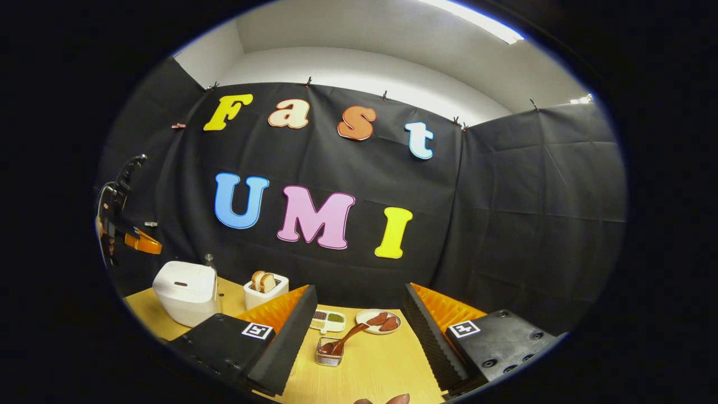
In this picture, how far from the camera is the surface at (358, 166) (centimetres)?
92.1 centimetres.
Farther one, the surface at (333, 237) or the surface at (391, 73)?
The surface at (391, 73).
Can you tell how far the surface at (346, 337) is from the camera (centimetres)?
39.0 centimetres.
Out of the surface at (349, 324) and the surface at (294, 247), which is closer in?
The surface at (349, 324).
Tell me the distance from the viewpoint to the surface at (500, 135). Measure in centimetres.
75.4 centimetres.
